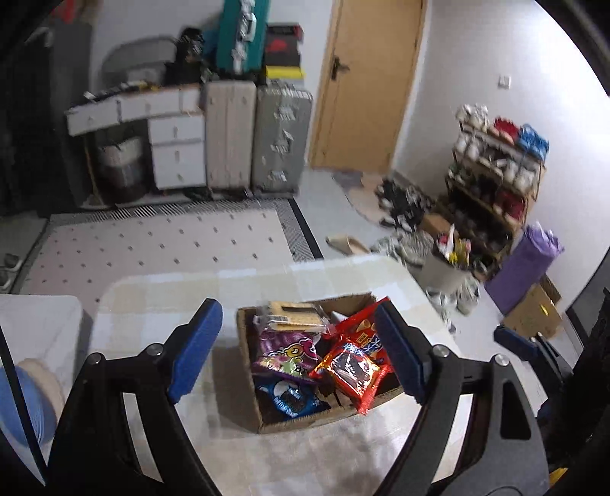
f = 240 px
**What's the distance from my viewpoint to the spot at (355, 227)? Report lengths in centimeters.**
179.2 centimeters.

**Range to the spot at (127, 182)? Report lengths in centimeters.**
146.8 centimeters.

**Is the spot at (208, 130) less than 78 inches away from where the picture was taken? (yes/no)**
Yes.

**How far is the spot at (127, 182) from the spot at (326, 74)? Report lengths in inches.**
85.8 inches.

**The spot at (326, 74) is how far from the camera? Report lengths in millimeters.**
2001 millimeters.

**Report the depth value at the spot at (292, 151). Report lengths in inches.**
67.6 inches.

